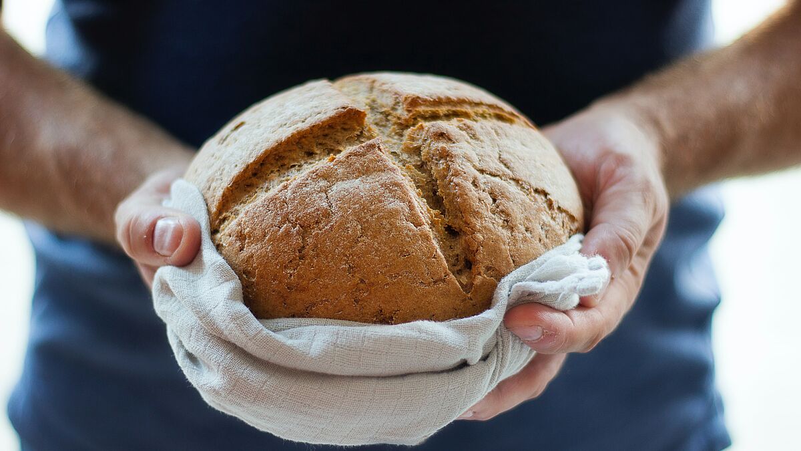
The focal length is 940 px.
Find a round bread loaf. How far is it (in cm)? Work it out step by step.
Pixel: (381, 198)
Edges: (208, 202), (577, 192)
Span in pixels = sqrt((577 - 208)^2 + (202 - 192)^2) = 369 px
Actual span: about 20.9 cm
Depth = focal length * actual span / span in pixels = 940 * 20.9 / 369 = 53.2 cm
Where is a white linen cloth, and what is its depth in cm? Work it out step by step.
Pixel: (348, 353)
Edges: (175, 350), (601, 288)
Span in pixels = sqrt((601 - 175)^2 + (350 - 288)^2) = 430 px
Actual span: about 23.1 cm
Depth = focal length * actual span / span in pixels = 940 * 23.1 / 430 = 50.5 cm
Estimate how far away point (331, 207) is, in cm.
51.4
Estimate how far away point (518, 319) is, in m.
0.518
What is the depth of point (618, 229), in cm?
56.1
